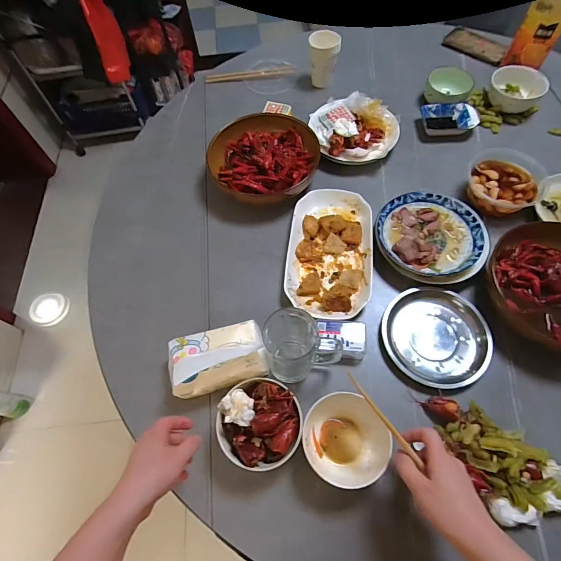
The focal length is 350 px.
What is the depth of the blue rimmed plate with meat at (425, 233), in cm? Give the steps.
Opposite edges: (375, 238), (489, 239)
Physical span ≈ 21.3 cm
Span in the image = sqrt((489 - 375)^2 + (239 - 238)^2) = 114 px
Distance = focal length * physical span / span in the image = 350 * 21.3 / 114 = 65.4 cm
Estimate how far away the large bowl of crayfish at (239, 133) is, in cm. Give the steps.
Opposite edges: (205, 158), (320, 158)
Physical span ≈ 24.4 cm
Span in the image = 320 - 205 = 115 px
Distance = focal length * physical span / span in the image = 350 * 24.4 / 115 = 74.3 cm
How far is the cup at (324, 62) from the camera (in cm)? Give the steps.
Opposite edges: (320, 29), (324, 88)
Physical span ≈ 14.3 cm
Span in the image = sqrt((324 - 320)^2 + (88 - 29)^2) = 59 px
Distance = focal length * physical span / span in the image = 350 * 14.3 / 59 = 84.8 cm
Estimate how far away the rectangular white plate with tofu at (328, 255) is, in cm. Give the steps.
Opposite edges: (328, 189), (328, 320)
Physical span ≈ 24.3 cm
Span in the image = 320 - 189 = 131 px
Distance = focal length * physical span / span in the image = 350 * 24.3 / 131 = 64.9 cm
